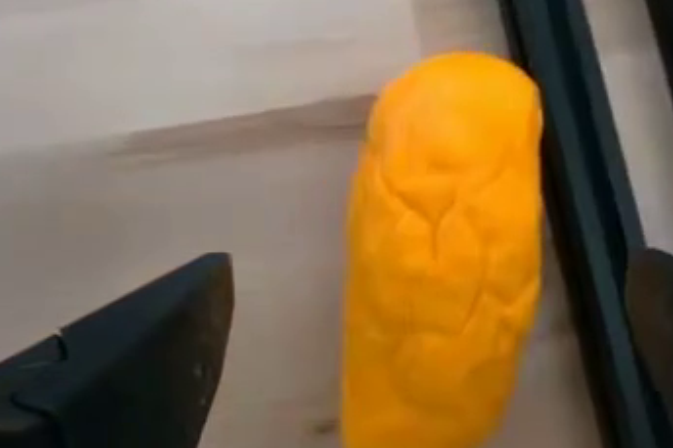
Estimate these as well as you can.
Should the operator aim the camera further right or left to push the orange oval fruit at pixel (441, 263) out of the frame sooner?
left
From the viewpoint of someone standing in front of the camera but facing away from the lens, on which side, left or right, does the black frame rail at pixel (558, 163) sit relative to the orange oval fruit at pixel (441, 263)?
right
